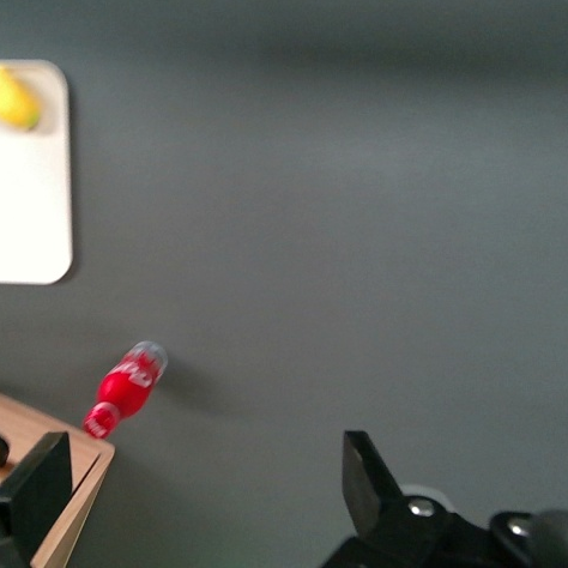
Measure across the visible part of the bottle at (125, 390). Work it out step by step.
Physical size ≈ 5.3 cm
Edges: (107, 373), (142, 406)
Size in pixels = √((142 − 107)² + (406 − 373)²) = 48 px
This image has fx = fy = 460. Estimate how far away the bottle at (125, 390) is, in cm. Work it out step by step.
Depth = focal length × physical size ÷ size in pixels = 460 × 5.3 ÷ 48 = 50.8 cm
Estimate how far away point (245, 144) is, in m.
0.56
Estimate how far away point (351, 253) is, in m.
0.58
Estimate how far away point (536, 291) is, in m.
0.57
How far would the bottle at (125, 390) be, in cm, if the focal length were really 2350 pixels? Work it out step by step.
Depth = focal length × physical size ÷ size in pixels = 2350 × 5.3 ÷ 48 = 259.5 cm
